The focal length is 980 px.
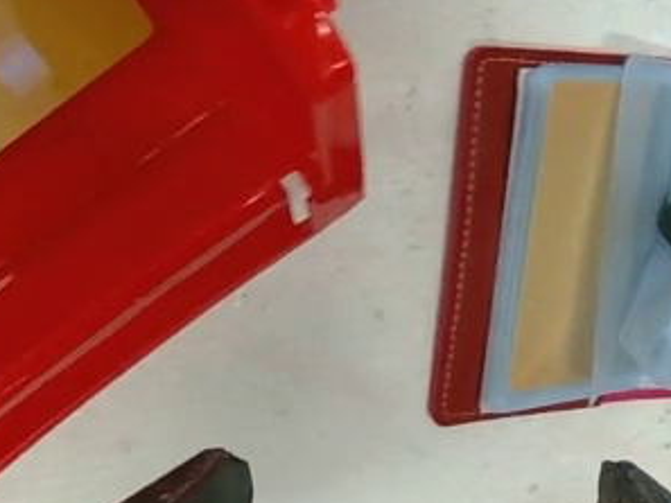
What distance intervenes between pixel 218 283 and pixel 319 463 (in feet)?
0.275

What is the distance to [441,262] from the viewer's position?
0.863ft

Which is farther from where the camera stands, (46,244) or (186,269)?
(46,244)

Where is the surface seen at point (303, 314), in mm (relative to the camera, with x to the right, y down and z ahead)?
(-7, 17, 254)

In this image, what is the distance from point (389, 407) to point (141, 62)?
0.371ft

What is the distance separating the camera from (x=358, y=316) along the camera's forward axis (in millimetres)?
259

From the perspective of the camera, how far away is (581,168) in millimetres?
264

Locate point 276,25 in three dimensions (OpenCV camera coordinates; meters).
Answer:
(-0.008, -0.033, 0.151)

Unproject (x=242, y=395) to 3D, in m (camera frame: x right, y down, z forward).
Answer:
(-0.023, 0.038, 0.256)

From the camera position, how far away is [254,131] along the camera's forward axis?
0.672 feet

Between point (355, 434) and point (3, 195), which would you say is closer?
point (3, 195)

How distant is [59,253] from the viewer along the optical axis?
8.35 inches

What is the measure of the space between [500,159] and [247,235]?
0.086m

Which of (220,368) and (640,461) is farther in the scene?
(640,461)

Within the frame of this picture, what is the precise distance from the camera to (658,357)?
289 mm

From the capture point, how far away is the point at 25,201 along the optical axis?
0.716 ft

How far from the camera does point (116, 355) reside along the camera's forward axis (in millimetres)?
200

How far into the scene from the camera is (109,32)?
8.12 inches

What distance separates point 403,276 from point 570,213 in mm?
50

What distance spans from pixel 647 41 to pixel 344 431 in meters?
0.134

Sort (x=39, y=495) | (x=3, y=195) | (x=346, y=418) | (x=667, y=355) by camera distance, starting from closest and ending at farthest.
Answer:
1. (x=3, y=195)
2. (x=39, y=495)
3. (x=346, y=418)
4. (x=667, y=355)

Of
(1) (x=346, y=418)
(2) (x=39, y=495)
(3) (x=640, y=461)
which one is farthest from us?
(3) (x=640, y=461)

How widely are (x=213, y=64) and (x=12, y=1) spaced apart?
1.52 inches
